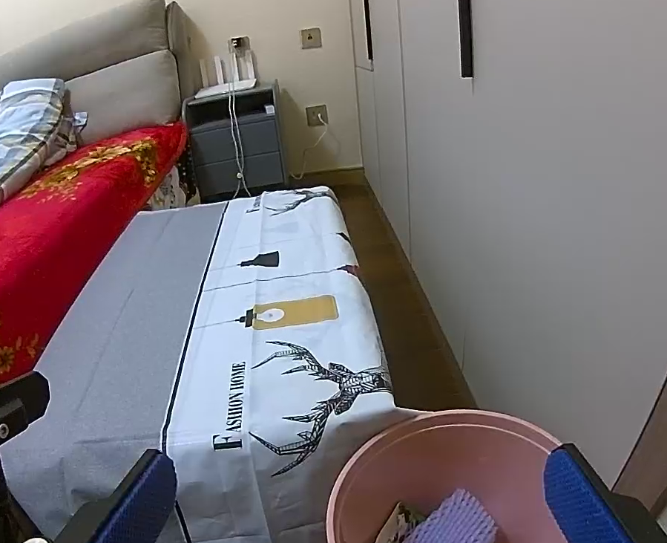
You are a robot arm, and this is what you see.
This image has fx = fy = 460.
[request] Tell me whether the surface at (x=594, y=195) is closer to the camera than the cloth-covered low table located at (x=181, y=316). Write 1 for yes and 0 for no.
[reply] 1
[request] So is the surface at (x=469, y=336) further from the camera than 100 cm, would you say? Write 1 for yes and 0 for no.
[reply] 0
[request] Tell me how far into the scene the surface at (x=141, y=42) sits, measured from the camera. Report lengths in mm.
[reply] about 1444 mm
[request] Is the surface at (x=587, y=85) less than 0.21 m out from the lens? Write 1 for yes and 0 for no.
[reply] 0
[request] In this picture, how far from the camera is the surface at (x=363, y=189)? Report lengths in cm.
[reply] about 192.4 cm
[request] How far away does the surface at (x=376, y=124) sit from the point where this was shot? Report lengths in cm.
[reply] about 145.7 cm
